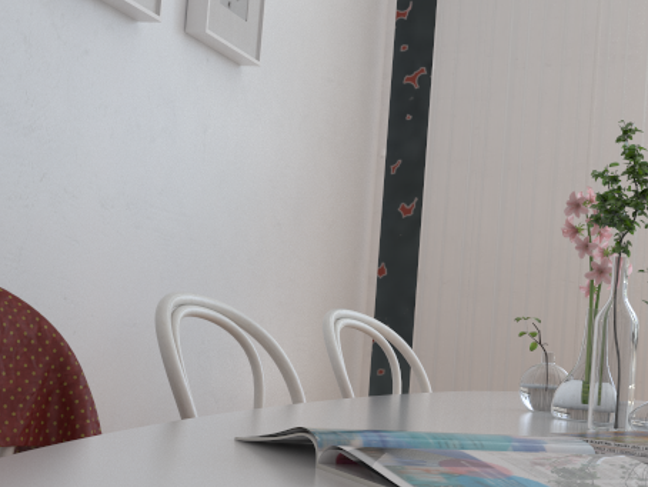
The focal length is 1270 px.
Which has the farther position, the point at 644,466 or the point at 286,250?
the point at 286,250

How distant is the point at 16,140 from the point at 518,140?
6.78ft

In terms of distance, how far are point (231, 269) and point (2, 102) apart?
3.25ft

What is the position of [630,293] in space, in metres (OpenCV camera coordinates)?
(0.87, 0.14, 3.61)

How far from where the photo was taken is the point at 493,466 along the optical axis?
96cm

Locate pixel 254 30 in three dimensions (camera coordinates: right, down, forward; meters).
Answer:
(-0.15, -0.46, 2.76)

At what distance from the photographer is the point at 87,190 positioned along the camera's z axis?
217cm

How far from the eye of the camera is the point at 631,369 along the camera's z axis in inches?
65.6

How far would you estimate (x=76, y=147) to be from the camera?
213 centimetres

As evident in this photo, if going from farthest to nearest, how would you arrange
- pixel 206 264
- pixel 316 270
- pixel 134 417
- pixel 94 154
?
pixel 316 270 → pixel 206 264 → pixel 134 417 → pixel 94 154

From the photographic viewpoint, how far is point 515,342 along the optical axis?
3.67 m

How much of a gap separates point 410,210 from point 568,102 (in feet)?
1.89

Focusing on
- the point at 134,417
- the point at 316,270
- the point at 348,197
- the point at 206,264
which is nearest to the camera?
the point at 134,417

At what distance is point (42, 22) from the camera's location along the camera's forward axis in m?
2.01

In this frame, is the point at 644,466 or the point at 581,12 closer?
the point at 644,466

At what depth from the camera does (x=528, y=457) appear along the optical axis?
1007 millimetres

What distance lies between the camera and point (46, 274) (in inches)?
80.8

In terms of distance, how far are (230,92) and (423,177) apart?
4.08 ft

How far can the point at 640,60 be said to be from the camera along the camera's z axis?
3.63m

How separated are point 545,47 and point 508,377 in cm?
97

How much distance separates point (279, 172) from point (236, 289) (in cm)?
37

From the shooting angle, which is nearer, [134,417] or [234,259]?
[134,417]

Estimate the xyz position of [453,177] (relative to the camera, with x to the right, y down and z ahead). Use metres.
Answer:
(0.38, -0.19, 3.76)
